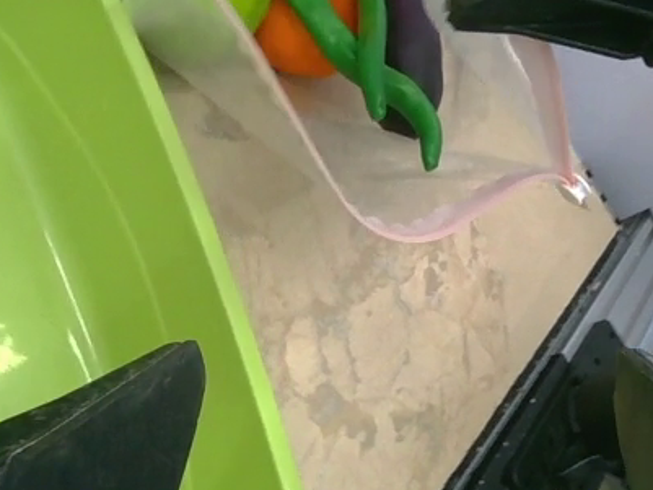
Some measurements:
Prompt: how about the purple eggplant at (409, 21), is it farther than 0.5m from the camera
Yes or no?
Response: no

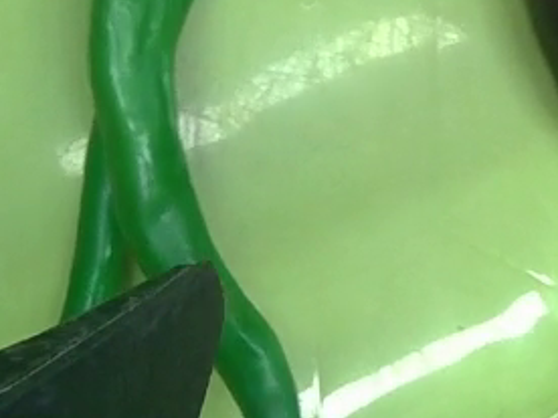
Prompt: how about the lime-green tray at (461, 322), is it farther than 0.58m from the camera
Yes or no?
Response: no

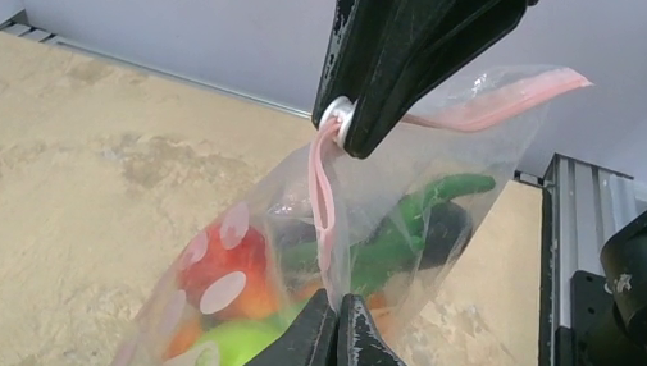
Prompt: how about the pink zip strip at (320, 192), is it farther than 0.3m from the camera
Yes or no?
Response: no

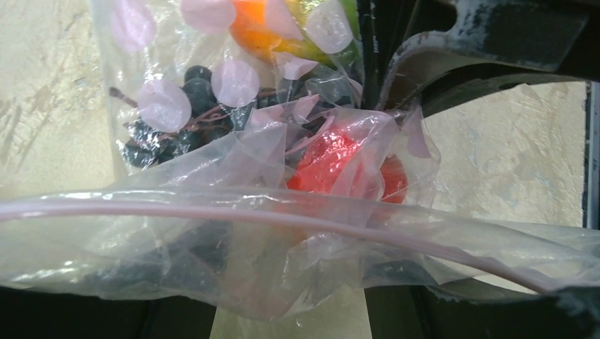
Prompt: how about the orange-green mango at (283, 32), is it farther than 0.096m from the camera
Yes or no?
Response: yes

